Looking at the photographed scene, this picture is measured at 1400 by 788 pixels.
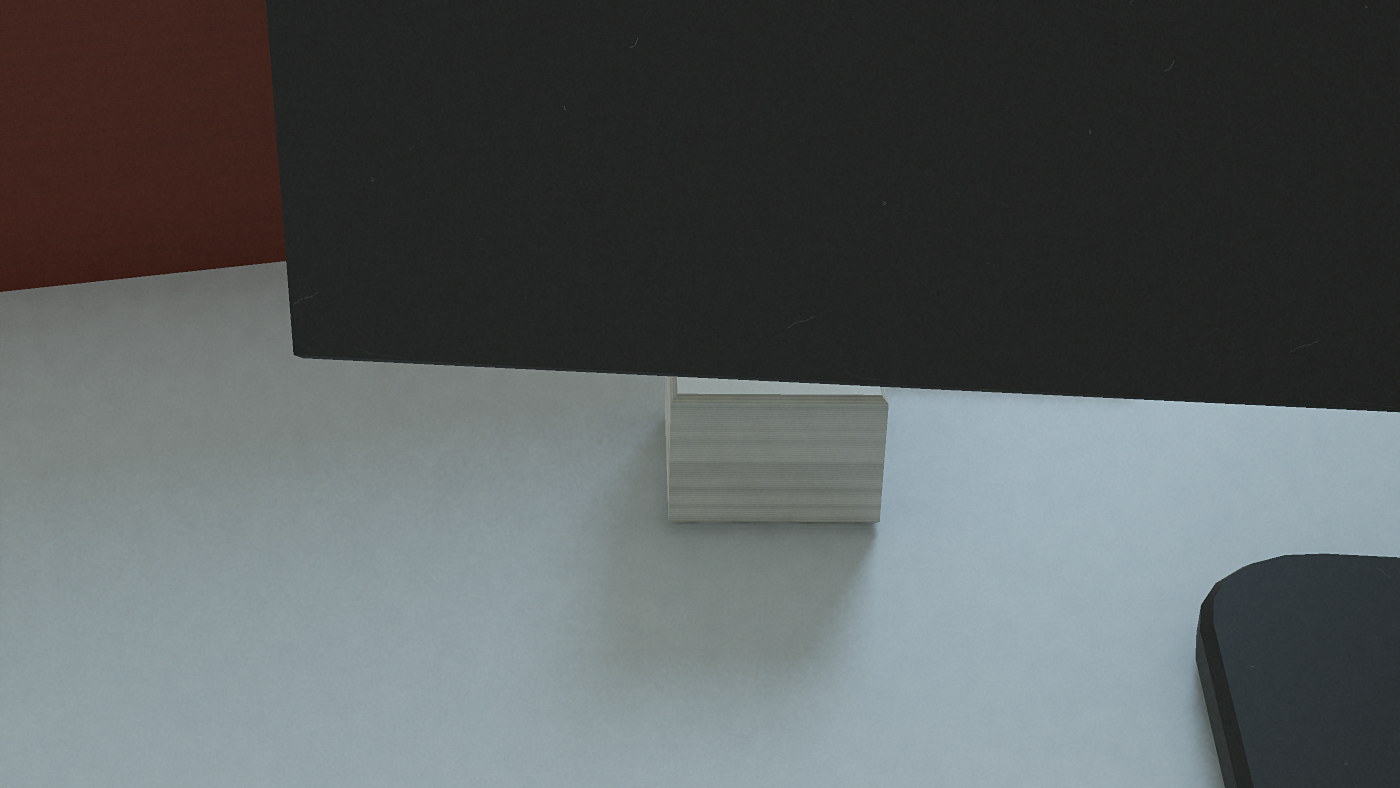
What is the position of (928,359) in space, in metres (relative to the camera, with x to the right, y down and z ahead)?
(0.030, -0.005, 0.289)

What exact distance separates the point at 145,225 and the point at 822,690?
0.213 metres

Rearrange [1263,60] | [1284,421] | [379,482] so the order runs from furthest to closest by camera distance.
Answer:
[1284,421], [379,482], [1263,60]

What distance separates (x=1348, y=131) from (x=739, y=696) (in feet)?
0.509

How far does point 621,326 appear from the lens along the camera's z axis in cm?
28.9

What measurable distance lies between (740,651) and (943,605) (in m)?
0.040

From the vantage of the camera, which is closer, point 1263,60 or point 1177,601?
point 1263,60

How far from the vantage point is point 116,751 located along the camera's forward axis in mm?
361

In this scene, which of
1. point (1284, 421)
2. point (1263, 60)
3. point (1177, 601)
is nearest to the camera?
point (1263, 60)

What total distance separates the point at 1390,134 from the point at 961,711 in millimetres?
143

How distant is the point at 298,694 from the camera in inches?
14.79

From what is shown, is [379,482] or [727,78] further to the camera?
[379,482]

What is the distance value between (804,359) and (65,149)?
0.845 feet

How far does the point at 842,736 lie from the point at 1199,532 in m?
0.097

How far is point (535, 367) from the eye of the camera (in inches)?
11.53

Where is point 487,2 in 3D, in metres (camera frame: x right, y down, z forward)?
(-0.026, -0.048, 0.268)

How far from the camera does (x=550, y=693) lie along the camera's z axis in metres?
0.377

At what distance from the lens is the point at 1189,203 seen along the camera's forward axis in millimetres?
275

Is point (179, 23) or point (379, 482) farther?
point (179, 23)

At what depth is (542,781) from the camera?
35.7 cm

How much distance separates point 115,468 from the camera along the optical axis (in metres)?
0.437

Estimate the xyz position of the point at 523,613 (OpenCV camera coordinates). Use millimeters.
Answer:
(-32, 40, 398)

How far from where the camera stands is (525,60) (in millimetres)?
271
